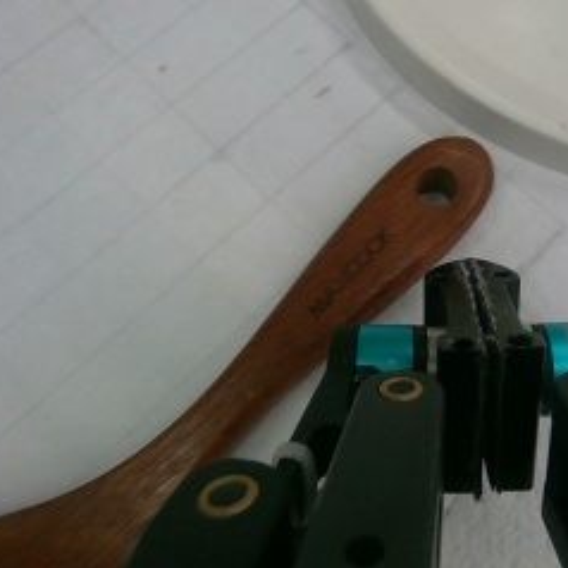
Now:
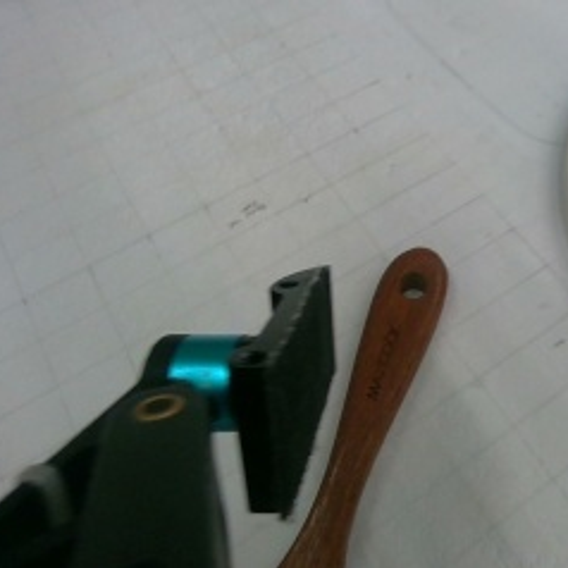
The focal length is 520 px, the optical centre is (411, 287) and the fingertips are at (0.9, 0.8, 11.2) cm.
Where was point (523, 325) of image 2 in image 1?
[276, 78]
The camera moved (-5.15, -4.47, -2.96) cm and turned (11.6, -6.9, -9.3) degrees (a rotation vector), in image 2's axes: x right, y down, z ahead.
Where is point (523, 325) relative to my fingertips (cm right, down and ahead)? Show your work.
Same point in image 1: (276, 78)
Lens distortion: small
Without the rotation = (276, 78) rotated by (-11.6, 6.9, 9.3) degrees = (371, 183)
Shift in x = 371 − 523 = -152 px
Pixels from centre = 371 − 411 = -40 px
Depth = (focal length × move right − pixels from centre × move ahead) / shift = (520 × (-5.15) − (-40) × (-2.96)) / (-152) = (-2678 − 118.4) / (-152) = -2796.4 / (-152) = 18.4 cm
Right of the camera = (x − centre x) × depth / focal length = (523 − 411) × 18.4 / 520 = 4.0 cm
Down from the camera = (y − centre y) × depth / focal length = (325 − 287) × 18.4 / 520 = 1.3 cm
Offset = (right, down, depth) − fingertips = (4.0, 1.3, 18.4) − (0.9, 0.8, 11.2) = (3.1, 0.5, 7.2) cm
Is that point where the fingertips would close? no
